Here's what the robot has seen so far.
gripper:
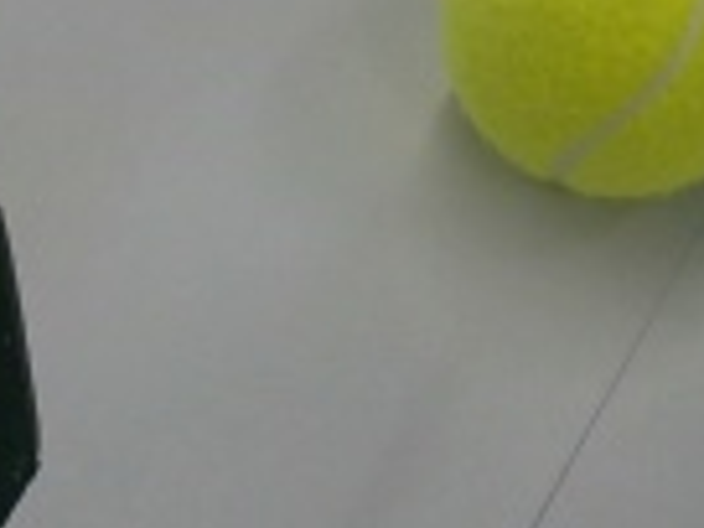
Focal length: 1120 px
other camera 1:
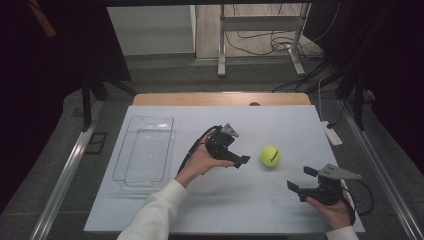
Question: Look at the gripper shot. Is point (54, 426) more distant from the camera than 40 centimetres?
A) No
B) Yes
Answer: A) No

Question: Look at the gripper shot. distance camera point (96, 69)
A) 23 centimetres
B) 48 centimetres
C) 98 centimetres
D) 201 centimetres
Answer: A) 23 centimetres

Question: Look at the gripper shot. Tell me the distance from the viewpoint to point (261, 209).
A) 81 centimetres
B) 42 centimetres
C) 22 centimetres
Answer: C) 22 centimetres

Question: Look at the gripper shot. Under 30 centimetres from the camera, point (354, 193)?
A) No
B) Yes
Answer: B) Yes

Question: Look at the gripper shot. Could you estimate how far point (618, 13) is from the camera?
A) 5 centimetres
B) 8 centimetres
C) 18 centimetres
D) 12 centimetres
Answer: C) 18 centimetres

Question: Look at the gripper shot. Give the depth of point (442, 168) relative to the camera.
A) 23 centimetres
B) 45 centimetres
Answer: A) 23 centimetres

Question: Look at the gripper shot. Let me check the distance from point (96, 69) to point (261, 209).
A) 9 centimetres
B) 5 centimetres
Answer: B) 5 centimetres

